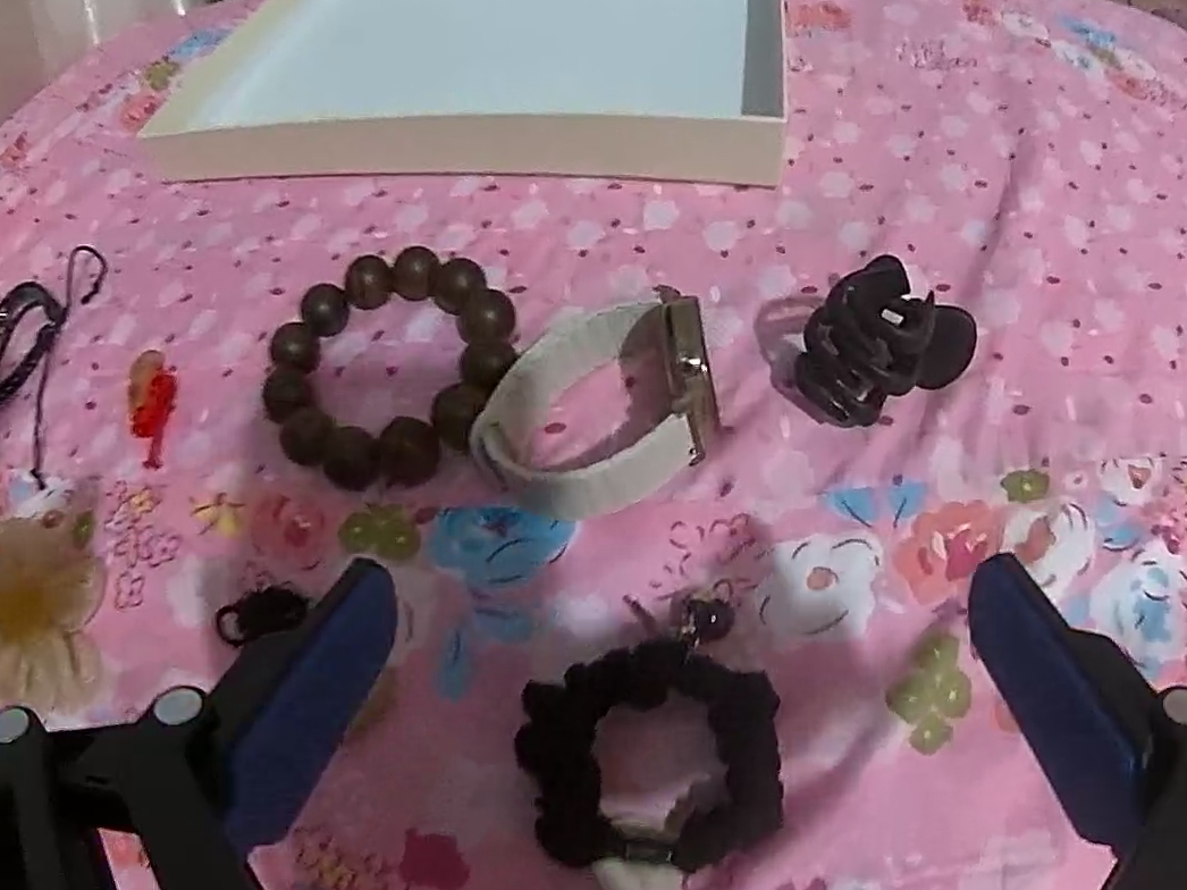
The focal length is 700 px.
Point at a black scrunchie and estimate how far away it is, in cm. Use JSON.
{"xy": [553, 744], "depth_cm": 14.7}
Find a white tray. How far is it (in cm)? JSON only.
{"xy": [528, 47], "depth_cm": 35.7}
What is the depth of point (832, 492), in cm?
19.9
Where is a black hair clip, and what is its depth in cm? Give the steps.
Location: (875, 344)
Opposite edges: (829, 418), (921, 299)
Apparent size = sqrt((921 - 829)**2 + (418 - 299)**2) = 150 px
Actual size ~ 4.5 cm
Distance = focal length * actual size / apparent size = 700 * 4.5 / 150 = 21.0 cm
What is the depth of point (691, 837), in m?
0.14
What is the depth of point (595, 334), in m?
0.22
